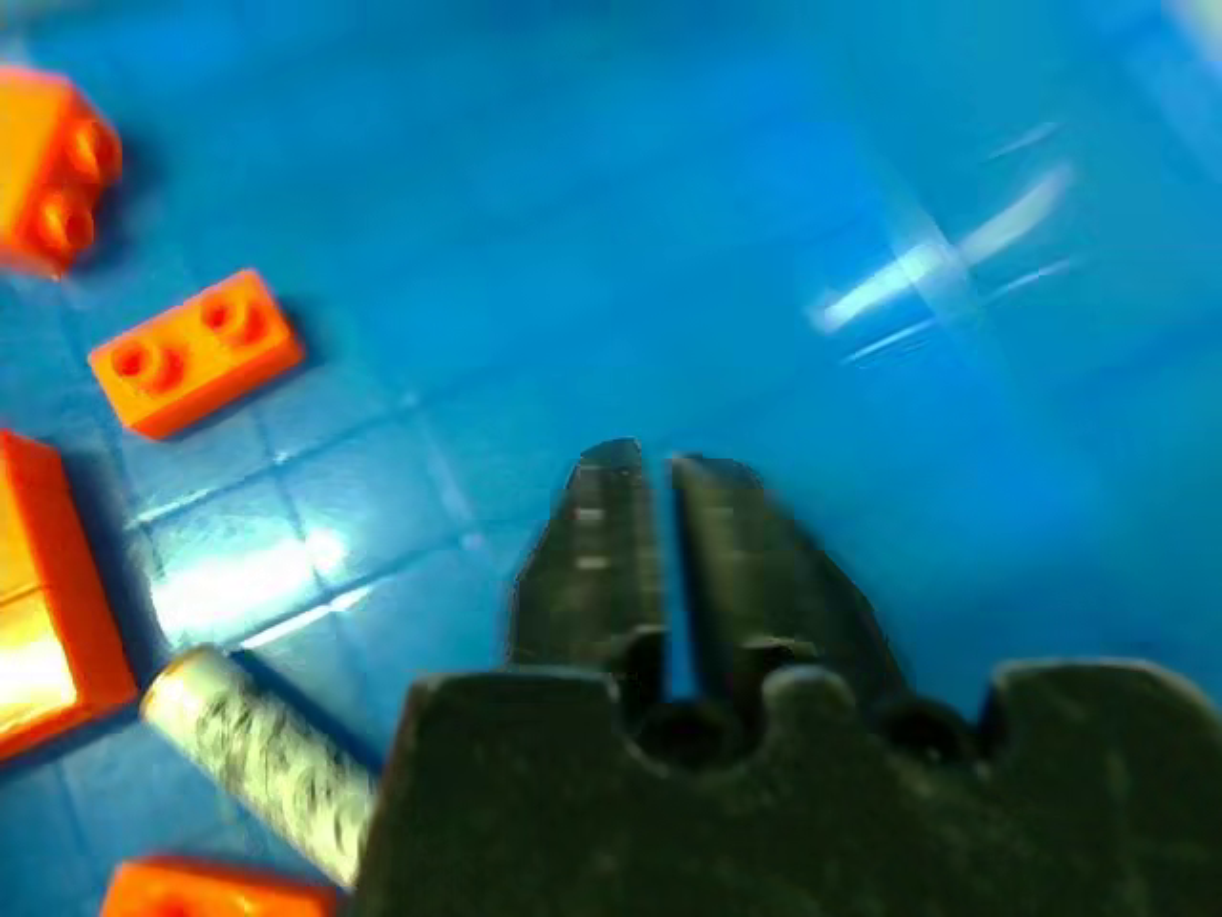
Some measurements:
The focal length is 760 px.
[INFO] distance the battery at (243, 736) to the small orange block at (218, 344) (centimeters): 6.6
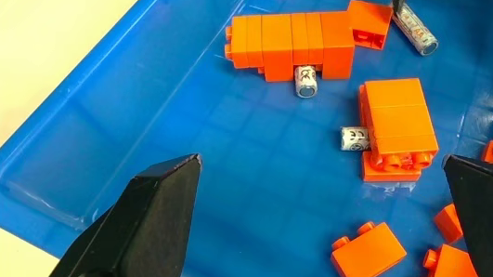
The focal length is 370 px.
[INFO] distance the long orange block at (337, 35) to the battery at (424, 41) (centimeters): 5.9
